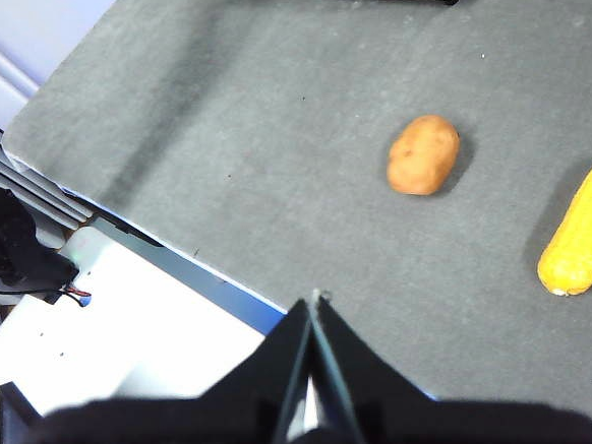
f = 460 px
Input: How far away from the viewer does the surface at (195, 334) sit (cm)?
Output: The surface at (195, 334) is at a depth of 50.0 cm.
Input: How far away from the viewer does the table at pixel (285, 162) sit (cm)?
Output: The table at pixel (285, 162) is at a depth of 56.8 cm.
Input: How far away from the viewer does the surface at (39, 41) sit (cm)?
Output: The surface at (39, 41) is at a depth of 141.3 cm.
Input: How far away from the viewer does the surface at (419, 328) sit (cm)?
Output: The surface at (419, 328) is at a depth of 41.6 cm.
Input: How far away from the viewer does the surface at (314, 215) sit (cm)?
Output: The surface at (314, 215) is at a depth of 51.5 cm.
